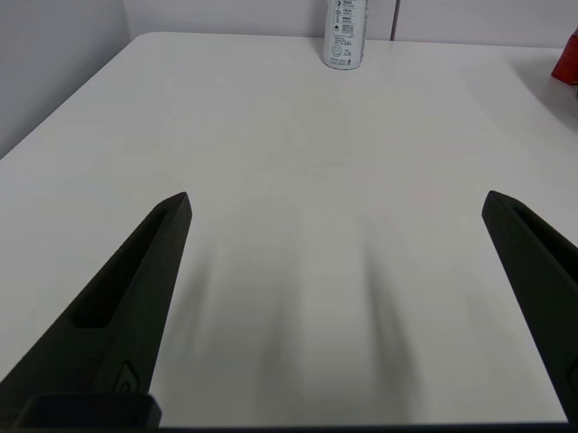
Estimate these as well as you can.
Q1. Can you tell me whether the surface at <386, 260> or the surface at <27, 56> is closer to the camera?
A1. The surface at <386, 260>.

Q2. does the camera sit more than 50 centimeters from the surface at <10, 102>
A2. No.

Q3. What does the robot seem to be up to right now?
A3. Reaching over a table with an open gripper

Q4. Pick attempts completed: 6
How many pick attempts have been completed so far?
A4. 6 pick attempts have been completed.

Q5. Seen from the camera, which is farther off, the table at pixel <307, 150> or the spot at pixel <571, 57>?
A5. The spot at pixel <571, 57>.

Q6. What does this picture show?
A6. It shows an open dark gripper above a white table, with a can at the far edge and a red object partly in view at the right.

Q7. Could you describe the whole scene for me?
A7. Two dark gripper fingers are spread open over a mostly empty white tabletop. A pale can with printed text stands near the far edge, and part of a red object shows at the upper right. A grey surface is visible at the upper left.

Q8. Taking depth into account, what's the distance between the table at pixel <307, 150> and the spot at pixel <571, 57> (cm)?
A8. 36.3 centimeters.

